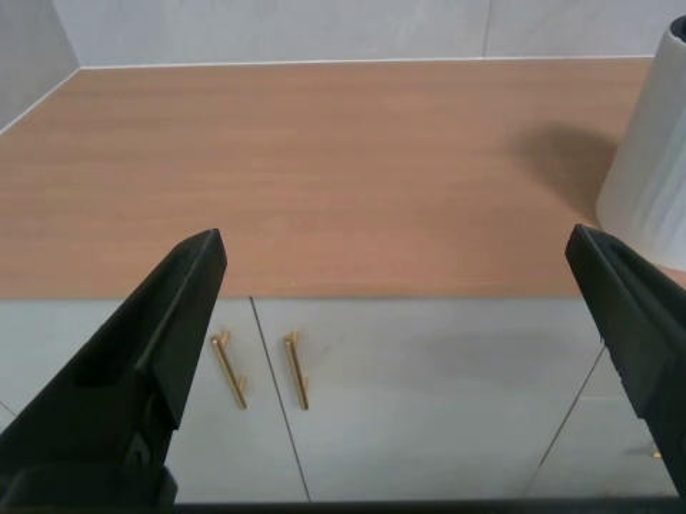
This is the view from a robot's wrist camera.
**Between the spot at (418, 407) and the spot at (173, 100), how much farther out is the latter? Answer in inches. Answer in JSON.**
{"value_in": 6.6}

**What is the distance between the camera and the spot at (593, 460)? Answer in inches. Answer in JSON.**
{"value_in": 30.8}

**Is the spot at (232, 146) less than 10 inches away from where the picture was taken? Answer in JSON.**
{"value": false}

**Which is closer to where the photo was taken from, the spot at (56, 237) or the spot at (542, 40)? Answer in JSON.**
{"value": "spot at (56, 237)"}

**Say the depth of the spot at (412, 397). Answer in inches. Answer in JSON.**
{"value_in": 24.5}

